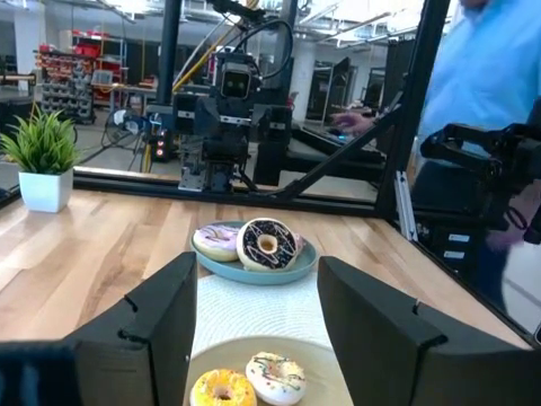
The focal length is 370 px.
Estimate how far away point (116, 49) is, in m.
4.317
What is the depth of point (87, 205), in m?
0.667
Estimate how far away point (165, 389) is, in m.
0.069
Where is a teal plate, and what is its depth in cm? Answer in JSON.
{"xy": [230, 270], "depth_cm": 44.3}
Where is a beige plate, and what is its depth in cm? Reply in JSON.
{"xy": [228, 355], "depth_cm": 28.7}
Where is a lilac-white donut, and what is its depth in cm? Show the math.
Pixel: (215, 237)
Edges: (193, 243), (236, 243)
Size in pixels = 236 - 193 = 43 px
Actual size ≈ 5.4 cm
Distance = focal length * actual size / size in pixels = 370 * 5.4 / 43 = 46.5 cm
